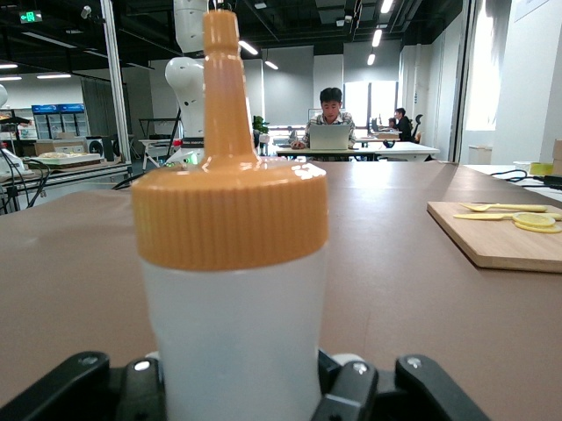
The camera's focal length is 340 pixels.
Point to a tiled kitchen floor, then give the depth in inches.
The camera can't see the tiled kitchen floor from here.

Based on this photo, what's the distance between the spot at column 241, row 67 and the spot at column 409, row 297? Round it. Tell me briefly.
Somewhere around 13 inches.

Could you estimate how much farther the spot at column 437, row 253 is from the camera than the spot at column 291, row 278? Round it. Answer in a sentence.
That's about 16 inches.

